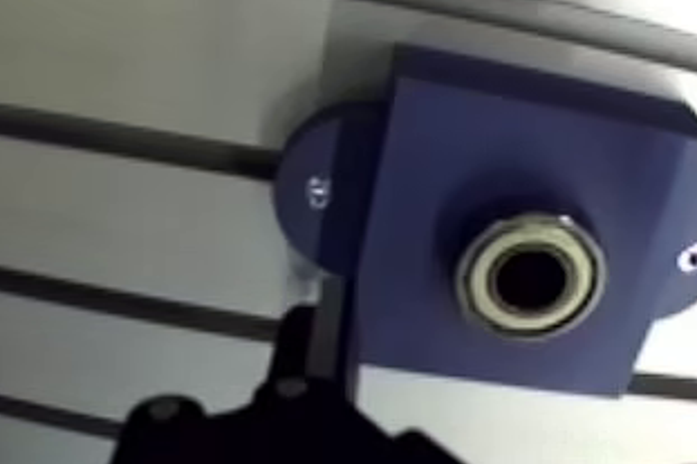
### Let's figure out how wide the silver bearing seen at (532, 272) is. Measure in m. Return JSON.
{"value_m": 0.034}

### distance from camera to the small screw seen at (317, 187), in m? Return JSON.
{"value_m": 0.205}

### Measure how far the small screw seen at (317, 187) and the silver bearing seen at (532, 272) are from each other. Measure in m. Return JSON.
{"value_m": 0.054}

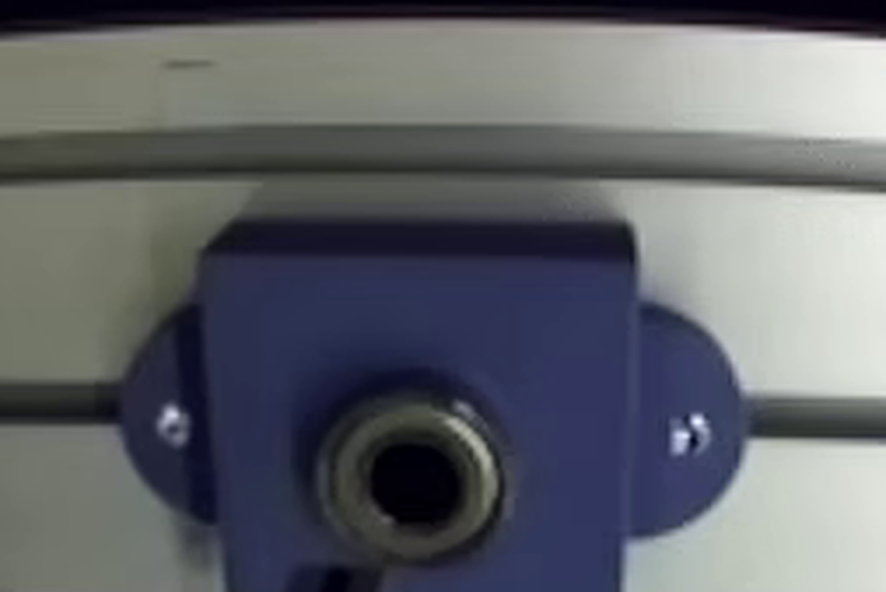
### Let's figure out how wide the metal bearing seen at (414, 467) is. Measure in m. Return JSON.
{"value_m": 0.033}

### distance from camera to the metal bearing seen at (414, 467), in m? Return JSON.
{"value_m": 0.231}

